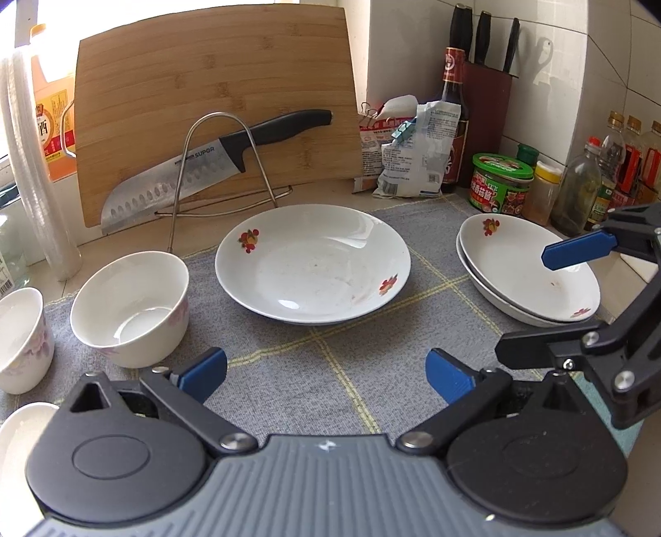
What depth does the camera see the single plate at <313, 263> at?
0.313 meters.
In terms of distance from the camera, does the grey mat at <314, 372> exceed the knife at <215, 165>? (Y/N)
N.
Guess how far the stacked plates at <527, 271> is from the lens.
0.319 meters.
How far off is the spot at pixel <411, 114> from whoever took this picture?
0.431 meters.
